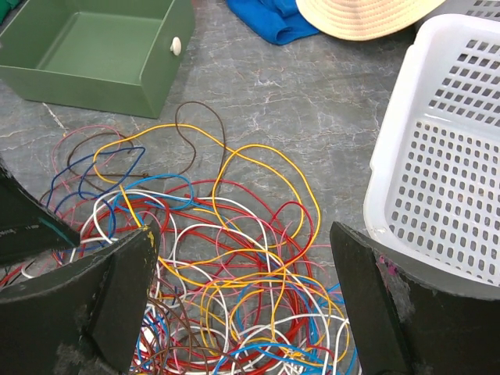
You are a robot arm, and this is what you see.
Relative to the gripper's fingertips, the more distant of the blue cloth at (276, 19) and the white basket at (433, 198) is the blue cloth.
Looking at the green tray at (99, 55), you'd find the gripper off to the right in this shot.
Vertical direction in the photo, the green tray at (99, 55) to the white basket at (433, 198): down.
